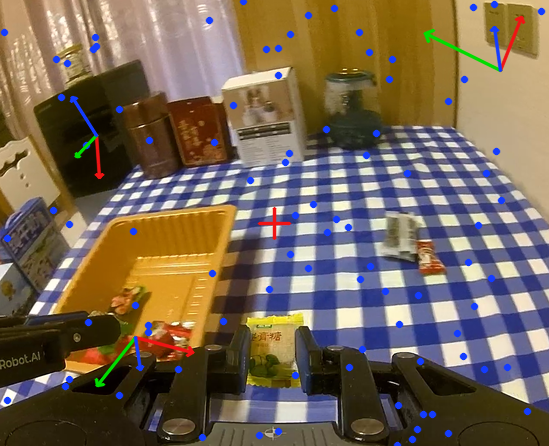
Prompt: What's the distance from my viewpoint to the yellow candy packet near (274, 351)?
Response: 13.1 centimetres

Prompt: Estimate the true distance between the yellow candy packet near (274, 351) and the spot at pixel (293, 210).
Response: 40.0 centimetres

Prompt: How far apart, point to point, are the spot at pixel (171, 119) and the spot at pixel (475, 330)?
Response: 68.6 centimetres

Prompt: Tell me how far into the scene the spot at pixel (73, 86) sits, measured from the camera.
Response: 77.0 centimetres

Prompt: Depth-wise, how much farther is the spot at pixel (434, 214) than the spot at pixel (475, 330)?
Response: 17.3 centimetres

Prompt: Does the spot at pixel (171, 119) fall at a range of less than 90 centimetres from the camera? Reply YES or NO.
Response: YES

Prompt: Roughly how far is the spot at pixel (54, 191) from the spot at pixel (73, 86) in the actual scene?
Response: 82.9 centimetres

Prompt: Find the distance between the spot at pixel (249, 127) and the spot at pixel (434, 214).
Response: 39.2 centimetres

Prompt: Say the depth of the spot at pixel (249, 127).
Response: 63.6 centimetres

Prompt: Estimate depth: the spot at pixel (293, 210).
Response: 52.3 centimetres

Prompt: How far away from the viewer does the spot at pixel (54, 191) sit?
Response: 136.5 centimetres

